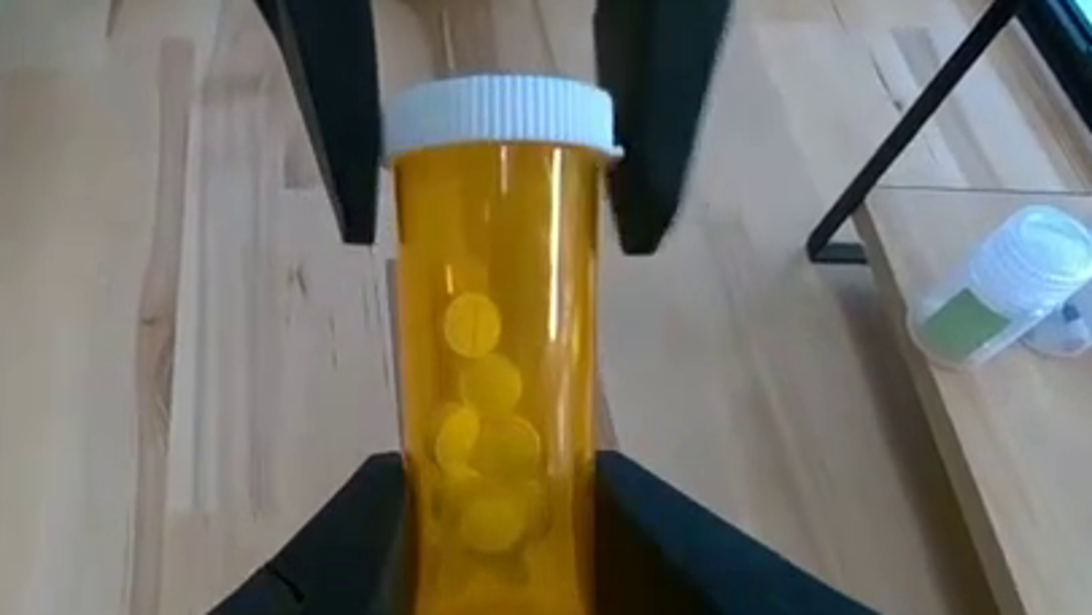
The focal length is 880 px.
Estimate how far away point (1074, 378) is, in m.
0.34
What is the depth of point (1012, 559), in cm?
29.8
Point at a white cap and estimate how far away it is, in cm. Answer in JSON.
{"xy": [500, 106], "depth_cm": 9.3}
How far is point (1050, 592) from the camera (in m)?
0.29
